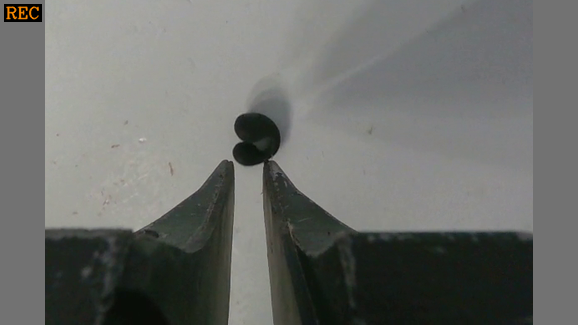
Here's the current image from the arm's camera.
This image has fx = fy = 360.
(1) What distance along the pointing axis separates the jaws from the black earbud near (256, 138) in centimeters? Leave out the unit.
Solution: 2.2
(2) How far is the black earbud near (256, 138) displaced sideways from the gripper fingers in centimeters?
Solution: 0.4 to the right
